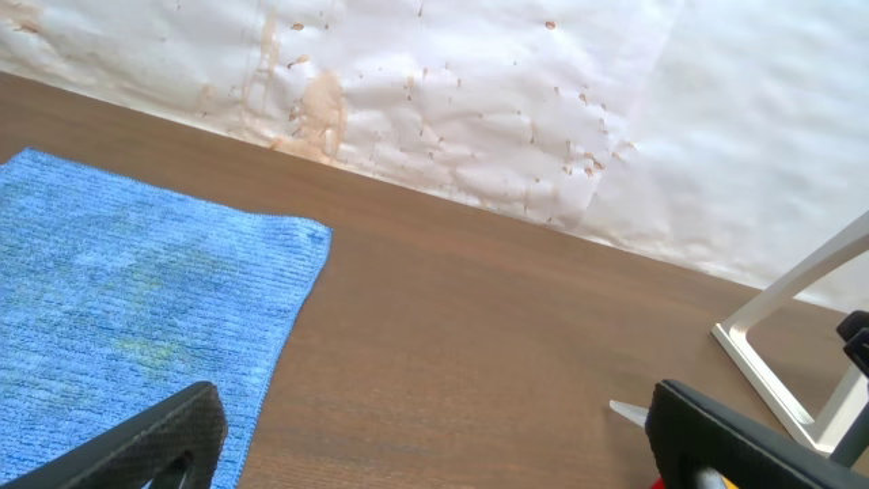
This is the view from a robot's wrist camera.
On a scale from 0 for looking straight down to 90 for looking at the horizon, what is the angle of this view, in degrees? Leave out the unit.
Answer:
61
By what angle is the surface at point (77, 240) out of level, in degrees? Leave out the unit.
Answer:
0
